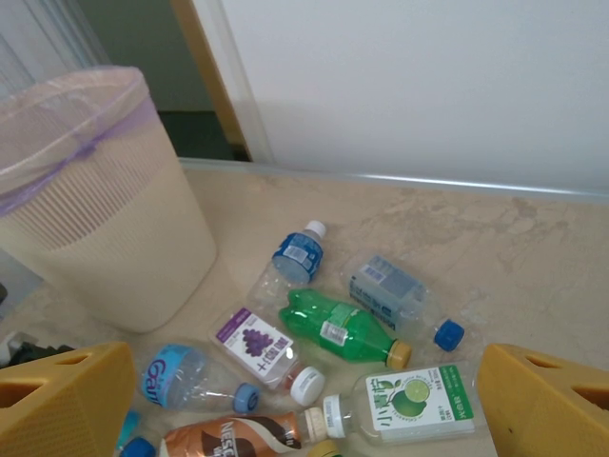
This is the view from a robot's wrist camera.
Vertical direction only, in the image: which way is the lime-labelled bottle near (428, 404) from the green bottle near (341, 327), up or down?
=> down
Which horizontal direction does the blue cap near (449, 335) take toward the green bottle near (341, 327) in this image, right or left?
=> left
If the fingertips moved straight toward the yellow cap near (398, 357) and could travel 21 inches, would they reach it? True or false?
=> true
Is the gripper located left or right of the lime-labelled bottle near (428, 404) in the camera view?
=> left
is the blue cap near (449, 335) down or up from the lime-labelled bottle near (428, 404) in the frame
=> up
